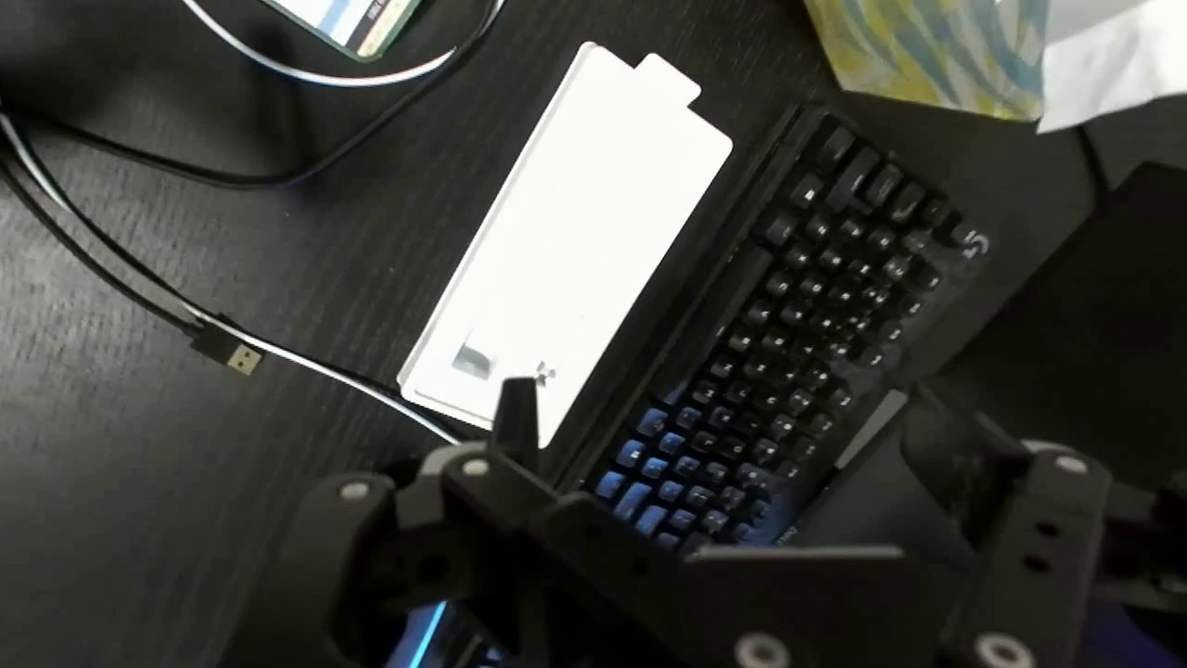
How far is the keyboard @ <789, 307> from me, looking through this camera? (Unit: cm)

39.4

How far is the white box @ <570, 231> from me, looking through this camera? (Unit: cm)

37.1

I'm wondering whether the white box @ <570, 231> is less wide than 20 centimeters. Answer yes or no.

Yes

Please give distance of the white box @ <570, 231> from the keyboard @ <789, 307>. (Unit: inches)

5.3

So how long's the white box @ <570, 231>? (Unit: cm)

22.7

